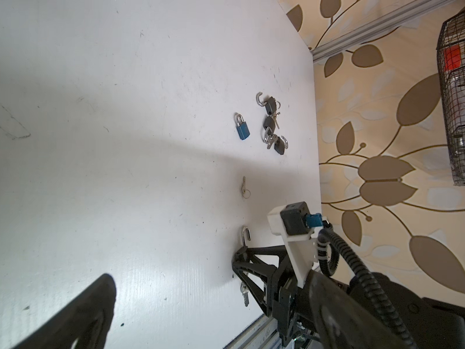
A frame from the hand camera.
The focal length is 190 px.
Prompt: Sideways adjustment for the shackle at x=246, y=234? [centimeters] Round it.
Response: Close to 6 cm to the right.

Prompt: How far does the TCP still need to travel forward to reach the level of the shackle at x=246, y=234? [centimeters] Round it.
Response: The shackle at x=246, y=234: 21 cm.

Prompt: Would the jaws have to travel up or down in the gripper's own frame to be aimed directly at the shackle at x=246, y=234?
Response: It's down.

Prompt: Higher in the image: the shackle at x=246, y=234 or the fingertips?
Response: The shackle at x=246, y=234 is higher in the image.

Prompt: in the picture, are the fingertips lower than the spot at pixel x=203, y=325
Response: No.

